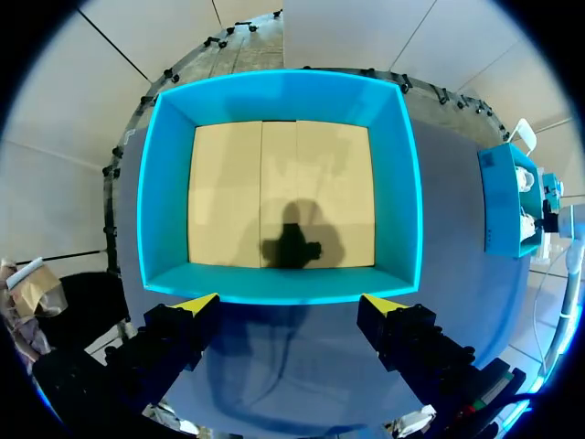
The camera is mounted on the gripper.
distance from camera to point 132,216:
344 mm.
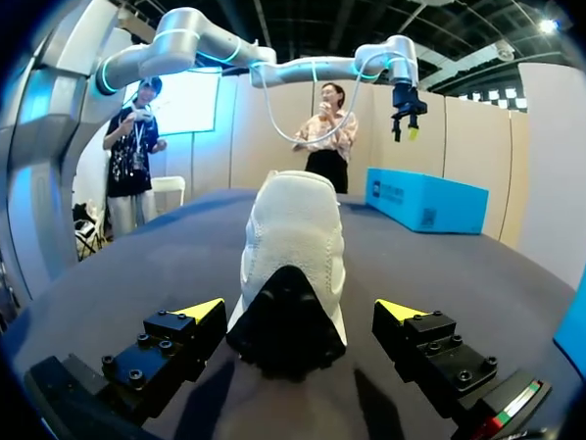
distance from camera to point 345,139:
1501 mm.
